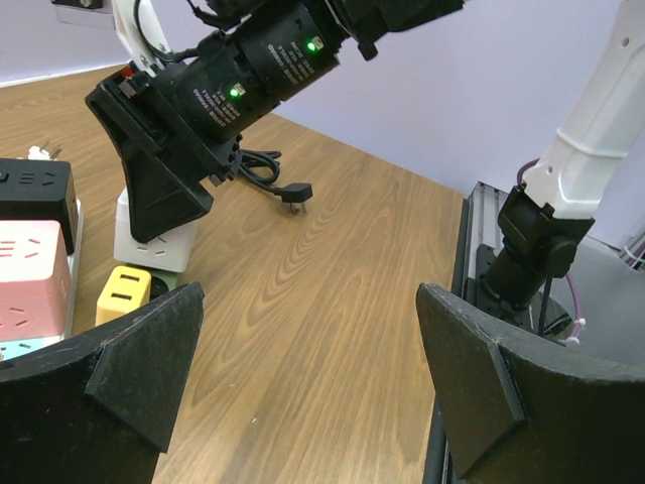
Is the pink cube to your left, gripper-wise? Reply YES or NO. YES
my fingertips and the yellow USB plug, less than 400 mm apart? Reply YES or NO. YES
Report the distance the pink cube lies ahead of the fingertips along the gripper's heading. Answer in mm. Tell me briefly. Around 63 mm forward.
